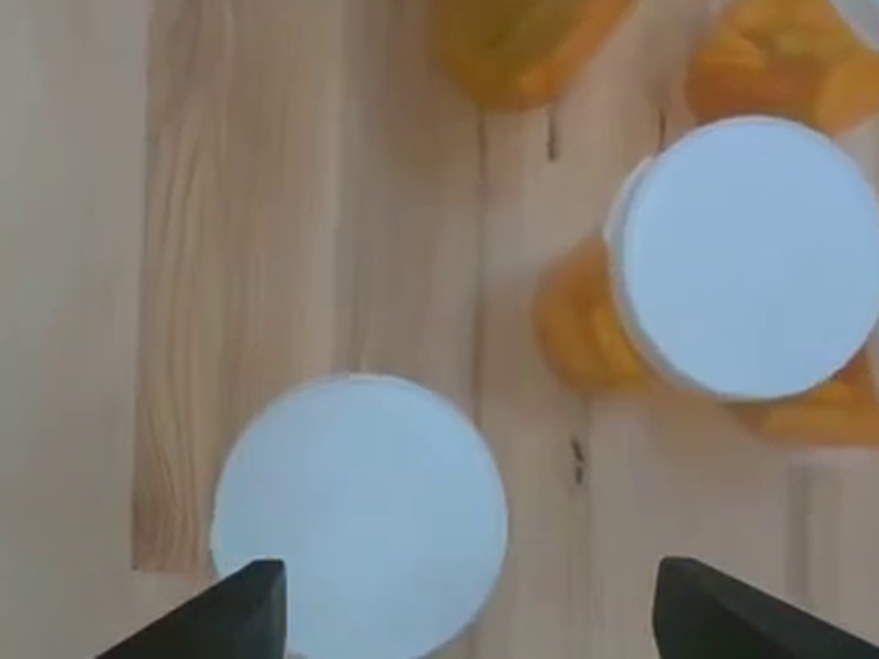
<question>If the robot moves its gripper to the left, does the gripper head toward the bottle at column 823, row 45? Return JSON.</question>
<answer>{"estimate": false}</answer>
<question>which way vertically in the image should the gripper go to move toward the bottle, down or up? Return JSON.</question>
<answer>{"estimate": "up"}</answer>
